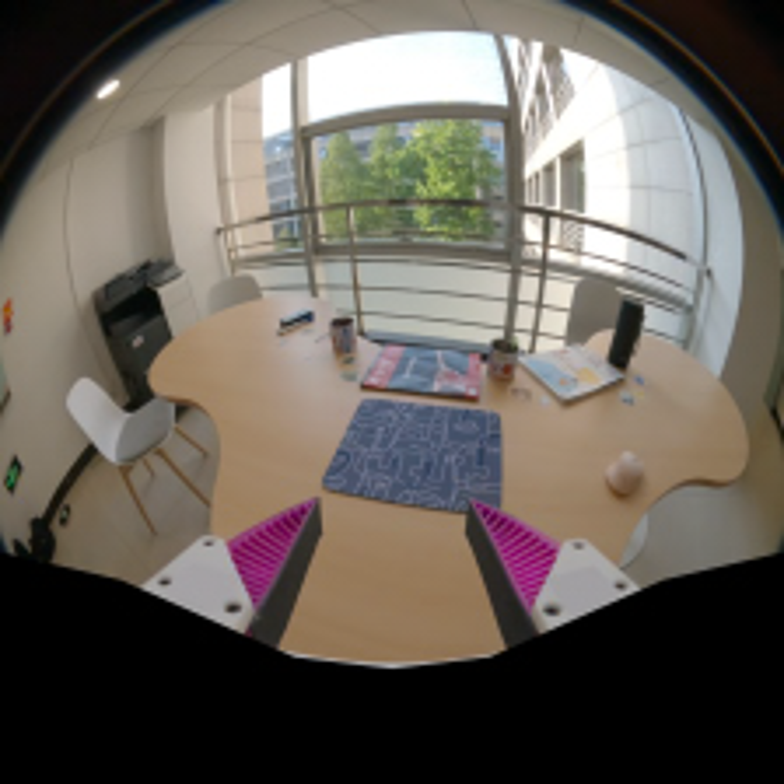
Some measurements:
Would you mind estimating how wide the blue-grey mouse mat is?
(A) 298 mm
(B) 437 mm
(C) 203 mm

A

From where the camera stands, is the round wooden table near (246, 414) or the cup closer?
(A) the cup
(B) the round wooden table

B

